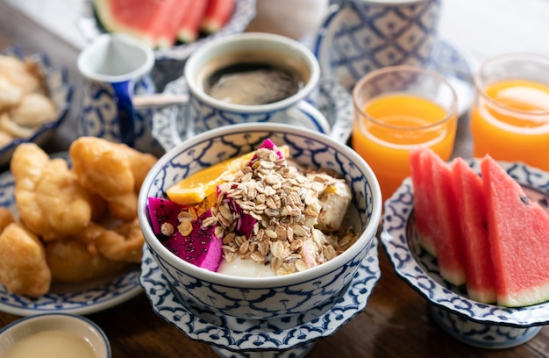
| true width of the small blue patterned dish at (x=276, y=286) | 13.0 centimeters |
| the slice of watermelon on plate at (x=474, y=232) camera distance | 56.4 centimeters |
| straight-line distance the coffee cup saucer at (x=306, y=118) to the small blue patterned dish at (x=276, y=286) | 17.6 centimeters |
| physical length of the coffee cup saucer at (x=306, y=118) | 14.6 centimeters |
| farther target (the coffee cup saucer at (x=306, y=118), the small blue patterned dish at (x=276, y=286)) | The coffee cup saucer |
